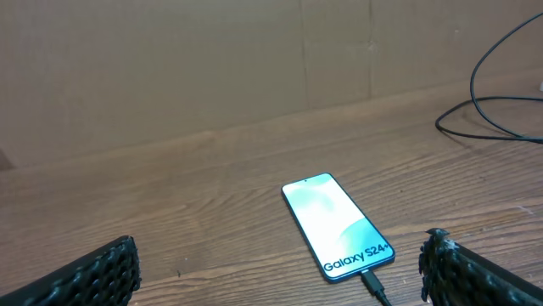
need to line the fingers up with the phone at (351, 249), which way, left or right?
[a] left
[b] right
b
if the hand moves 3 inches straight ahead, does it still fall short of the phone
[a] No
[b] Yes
b
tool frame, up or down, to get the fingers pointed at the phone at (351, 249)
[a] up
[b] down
b
